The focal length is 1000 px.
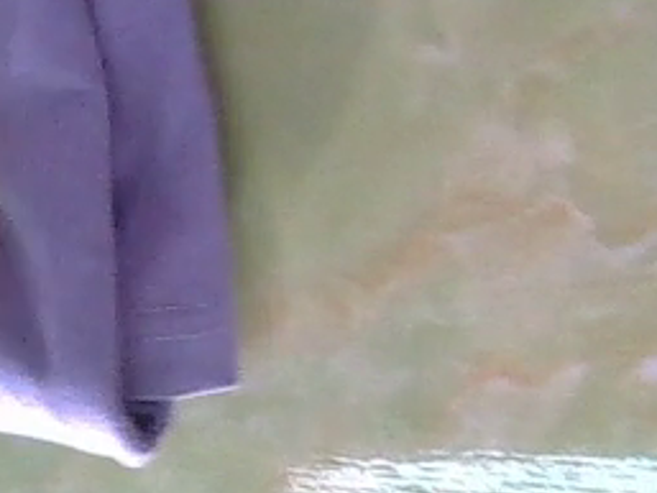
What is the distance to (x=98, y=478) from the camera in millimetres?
271

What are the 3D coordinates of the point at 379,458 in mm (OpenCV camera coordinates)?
(11, 47, 232)

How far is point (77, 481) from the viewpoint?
275 mm

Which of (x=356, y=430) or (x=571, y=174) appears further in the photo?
(x=356, y=430)

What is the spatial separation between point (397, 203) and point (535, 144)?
3.2 cm

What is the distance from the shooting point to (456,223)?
8.16 inches

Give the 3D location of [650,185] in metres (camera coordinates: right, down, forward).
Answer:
(0.060, -0.012, 0.189)

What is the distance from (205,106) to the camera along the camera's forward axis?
0.22 meters

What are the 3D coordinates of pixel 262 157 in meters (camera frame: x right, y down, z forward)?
(-0.015, -0.020, 0.222)

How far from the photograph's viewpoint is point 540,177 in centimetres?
19.7

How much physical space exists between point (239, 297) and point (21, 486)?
98 mm

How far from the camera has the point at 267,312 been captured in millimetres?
233

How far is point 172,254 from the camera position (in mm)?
226

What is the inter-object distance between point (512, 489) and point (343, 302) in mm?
52

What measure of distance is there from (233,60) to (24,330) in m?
0.07

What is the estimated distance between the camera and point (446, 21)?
19.5cm

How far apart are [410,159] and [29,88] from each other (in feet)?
0.27

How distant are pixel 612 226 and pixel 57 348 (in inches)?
4.63

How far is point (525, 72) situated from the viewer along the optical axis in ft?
0.63
